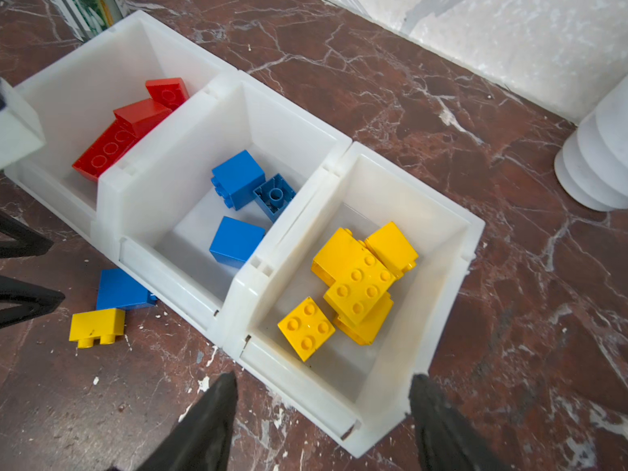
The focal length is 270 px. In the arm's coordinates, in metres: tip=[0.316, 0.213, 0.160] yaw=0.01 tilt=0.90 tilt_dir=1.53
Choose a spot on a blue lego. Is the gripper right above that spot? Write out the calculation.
Blue lego: at (239, 175)
Spot straight below the gripper: (305, 375)
Gap right in the image ≈ -0.064 m
Gap up in the image ≈ 0.159 m
Image right, in the arm's axes = (cos(yaw), sin(yaw)) = (cos(0.01), sin(0.01)) = (1.000, 0.010)
Image up, in the arm's axes = (-sin(yaw), cos(yaw)) = (-0.010, 1.000)
Move = gap right × image right + gap up × image up = -0.064 × (1.000, 0.010) + 0.159 × (-0.010, 1.000) = (-0.066, 0.158) m
Target = tip + move = (0.316, 0.213) + (-0.066, 0.158) = (0.250, 0.371) m
Distance to move = √((-0.066)² + 0.158²) = 0.171 m
Lined up (within 0.02 m)? 0.171 ≥ 0.02, so no
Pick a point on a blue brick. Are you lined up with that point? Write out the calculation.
Blue brick: at (121, 293)
Spot straight below the gripper: (305, 375)
Gap right in the image ≈ -0.152 m
Gap up in the image ≈ 0.059 m
Image right, in the arm's axes = (cos(yaw), sin(yaw)) = (cos(0.01), sin(0.01)) = (1.000, 0.010)
Image up, in the arm's axes = (-sin(yaw), cos(yaw)) = (-0.010, 1.000)
Move = gap right × image right + gap up × image up = -0.152 × (1.000, 0.010) + 0.059 × (-0.010, 1.000) = (-0.153, 0.057) m
Target = tip + move = (0.316, 0.213) + (-0.153, 0.057) = (0.163, 0.270) m
Distance to move = √((-0.153)² + 0.057²) = 0.163 m
Lined up (within 0.02 m)? 0.163 ≥ 0.02, so no
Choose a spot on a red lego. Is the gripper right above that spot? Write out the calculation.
Red lego: at (166, 90)
Spot straight below the gripper: (305, 375)
Gap right in the image ≈ -0.146 m
Gap up in the image ≈ 0.244 m
Image right, in the arm's axes = (cos(yaw), sin(yaw)) = (cos(0.01), sin(0.01)) = (1.000, 0.010)
Image up, in the arm's axes = (-sin(yaw), cos(yaw)) = (-0.010, 1.000)
Move = gap right × image right + gap up × image up = -0.146 × (1.000, 0.010) + 0.244 × (-0.010, 1.000) = (-0.148, 0.243) m
Target = tip + move = (0.316, 0.213) + (-0.148, 0.243) = (0.168, 0.456) m
Distance to move = √((-0.148)² + 0.243²) = 0.285 m
Lined up (within 0.02 m)? 0.285 ≥ 0.02, so no
